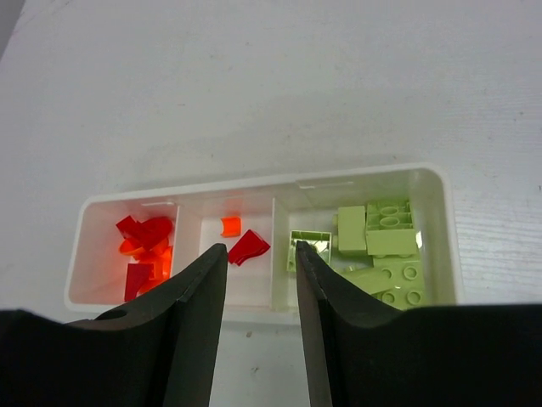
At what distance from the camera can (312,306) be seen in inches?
3.45

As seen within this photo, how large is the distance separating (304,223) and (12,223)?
1.261 ft

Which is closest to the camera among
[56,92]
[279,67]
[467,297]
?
[467,297]

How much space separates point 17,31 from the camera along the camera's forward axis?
55.9 cm

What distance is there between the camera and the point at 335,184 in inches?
9.20

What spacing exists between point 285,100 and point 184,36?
17.5 cm

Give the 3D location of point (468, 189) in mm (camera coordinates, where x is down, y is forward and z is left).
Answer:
(-11, 246, -146)

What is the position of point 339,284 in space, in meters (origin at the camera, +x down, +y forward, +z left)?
(0.023, 0.095, -0.019)

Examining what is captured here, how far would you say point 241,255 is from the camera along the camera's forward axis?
27.4 cm

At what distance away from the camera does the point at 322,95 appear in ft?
1.02

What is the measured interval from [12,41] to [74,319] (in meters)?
0.50

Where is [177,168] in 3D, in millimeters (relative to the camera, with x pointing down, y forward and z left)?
(-36, 350, 97)

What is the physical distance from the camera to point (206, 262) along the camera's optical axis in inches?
4.60

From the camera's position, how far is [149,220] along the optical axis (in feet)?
1.05

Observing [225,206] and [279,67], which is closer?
[225,206]

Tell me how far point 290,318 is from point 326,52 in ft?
0.82

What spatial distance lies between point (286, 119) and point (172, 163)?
129 millimetres

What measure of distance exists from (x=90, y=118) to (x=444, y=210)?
1.374ft

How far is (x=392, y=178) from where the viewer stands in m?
0.22

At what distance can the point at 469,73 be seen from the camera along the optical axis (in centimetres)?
26.9

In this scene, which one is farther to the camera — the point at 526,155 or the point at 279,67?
the point at 279,67

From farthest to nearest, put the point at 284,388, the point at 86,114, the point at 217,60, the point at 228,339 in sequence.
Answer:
the point at 86,114 → the point at 217,60 → the point at 228,339 → the point at 284,388

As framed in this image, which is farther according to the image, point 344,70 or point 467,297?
point 344,70
